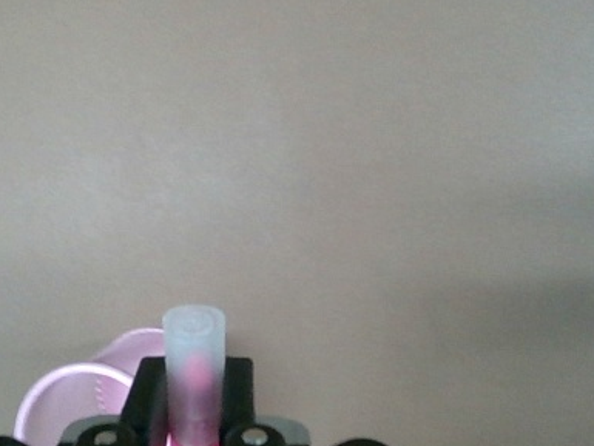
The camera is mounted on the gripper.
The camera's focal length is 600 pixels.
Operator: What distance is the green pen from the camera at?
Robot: green pen not found
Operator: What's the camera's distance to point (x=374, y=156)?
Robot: ~38.1 centimeters
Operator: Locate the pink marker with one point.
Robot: (x=193, y=409)
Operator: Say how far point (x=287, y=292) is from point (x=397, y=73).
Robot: ~15.5 centimeters
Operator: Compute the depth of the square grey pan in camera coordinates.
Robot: not visible
